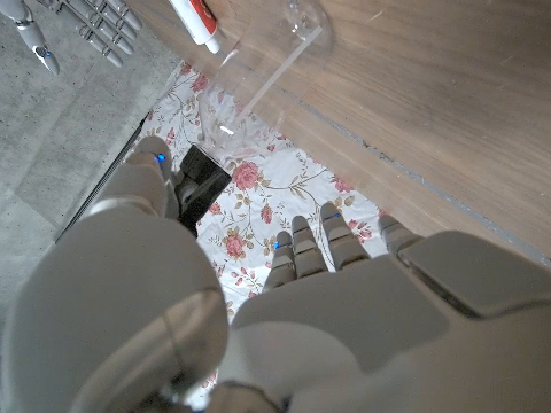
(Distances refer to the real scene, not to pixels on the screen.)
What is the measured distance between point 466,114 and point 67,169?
113.6 centimetres

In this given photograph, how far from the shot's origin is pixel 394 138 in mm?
258

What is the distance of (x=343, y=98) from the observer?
264mm

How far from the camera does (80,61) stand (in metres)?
0.75

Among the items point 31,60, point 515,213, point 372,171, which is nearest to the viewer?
point 515,213

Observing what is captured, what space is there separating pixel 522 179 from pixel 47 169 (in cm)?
116.7

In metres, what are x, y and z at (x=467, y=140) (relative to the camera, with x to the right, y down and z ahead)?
(0.132, -0.041, 0.186)

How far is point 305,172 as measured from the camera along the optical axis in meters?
0.64

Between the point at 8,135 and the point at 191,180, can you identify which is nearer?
the point at 191,180

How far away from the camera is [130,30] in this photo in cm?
38.5

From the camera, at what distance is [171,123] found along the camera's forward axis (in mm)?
856

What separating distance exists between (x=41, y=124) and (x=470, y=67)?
1057 millimetres

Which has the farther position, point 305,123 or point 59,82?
point 59,82

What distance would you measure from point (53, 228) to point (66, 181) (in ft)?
0.69

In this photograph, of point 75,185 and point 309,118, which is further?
point 75,185

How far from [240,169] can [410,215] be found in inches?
17.32

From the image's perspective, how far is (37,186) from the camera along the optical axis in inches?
33.36

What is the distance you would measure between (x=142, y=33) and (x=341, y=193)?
804 mm

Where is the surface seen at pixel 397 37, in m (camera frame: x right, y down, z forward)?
(0.071, -0.090, 0.156)

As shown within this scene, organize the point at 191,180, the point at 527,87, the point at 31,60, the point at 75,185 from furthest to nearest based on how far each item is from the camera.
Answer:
the point at 75,185, the point at 31,60, the point at 191,180, the point at 527,87

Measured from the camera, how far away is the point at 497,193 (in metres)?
0.21

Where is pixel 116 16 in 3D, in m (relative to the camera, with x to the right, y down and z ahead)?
(-0.234, -0.256, 0.368)

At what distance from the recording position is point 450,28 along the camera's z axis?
13.0cm
